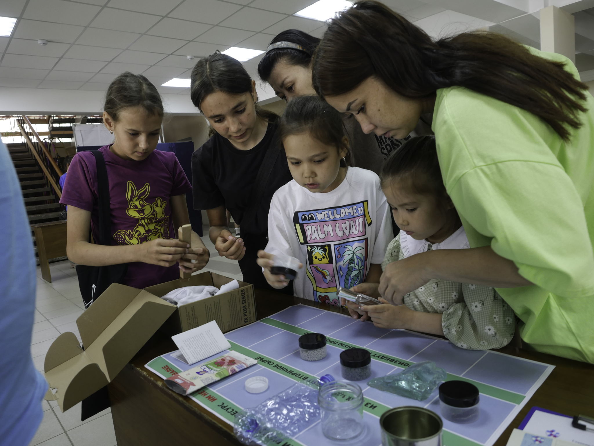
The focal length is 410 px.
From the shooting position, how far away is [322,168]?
4.74 feet

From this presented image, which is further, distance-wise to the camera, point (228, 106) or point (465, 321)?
point (228, 106)

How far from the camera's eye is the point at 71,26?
5.20m

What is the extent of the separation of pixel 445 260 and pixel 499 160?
24 cm

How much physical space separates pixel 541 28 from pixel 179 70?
5.83 metres

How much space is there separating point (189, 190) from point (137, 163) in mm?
286

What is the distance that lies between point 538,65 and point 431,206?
438 millimetres

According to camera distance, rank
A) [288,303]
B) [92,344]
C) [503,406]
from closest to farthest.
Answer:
[503,406], [92,344], [288,303]

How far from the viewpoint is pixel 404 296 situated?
4.09 feet

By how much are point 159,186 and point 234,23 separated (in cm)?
467

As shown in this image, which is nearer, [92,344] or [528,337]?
[528,337]

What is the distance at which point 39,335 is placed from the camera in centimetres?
374

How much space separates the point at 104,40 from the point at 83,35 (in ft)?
0.96

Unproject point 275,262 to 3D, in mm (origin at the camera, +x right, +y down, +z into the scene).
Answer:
(-62, 115, 1202)

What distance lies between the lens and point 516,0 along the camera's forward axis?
203 inches

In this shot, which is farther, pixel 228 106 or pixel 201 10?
pixel 201 10

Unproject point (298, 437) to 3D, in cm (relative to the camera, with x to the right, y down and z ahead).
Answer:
(0, 40, 75)

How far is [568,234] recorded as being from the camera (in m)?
0.66

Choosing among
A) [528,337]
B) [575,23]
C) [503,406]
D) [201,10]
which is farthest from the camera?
[575,23]

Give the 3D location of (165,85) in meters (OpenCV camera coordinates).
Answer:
(-2.78, -2.89, 8.64)

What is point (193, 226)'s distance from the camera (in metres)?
8.47

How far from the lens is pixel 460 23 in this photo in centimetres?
105

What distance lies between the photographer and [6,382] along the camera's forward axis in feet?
1.60
